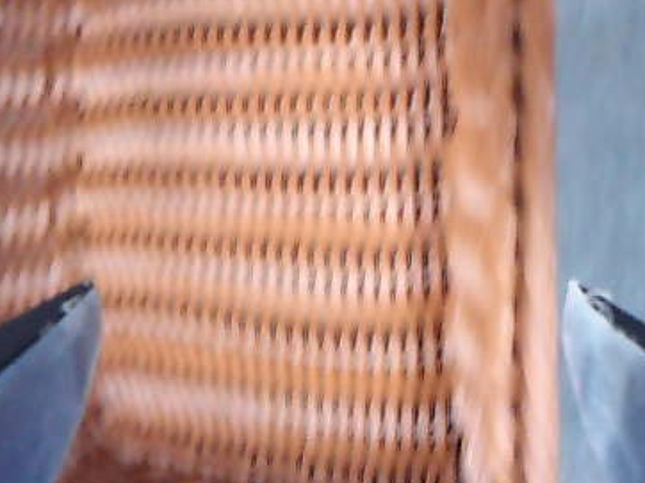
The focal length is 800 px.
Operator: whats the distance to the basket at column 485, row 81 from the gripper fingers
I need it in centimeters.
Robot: 6.4 cm
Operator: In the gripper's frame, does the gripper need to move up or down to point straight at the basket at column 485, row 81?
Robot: up
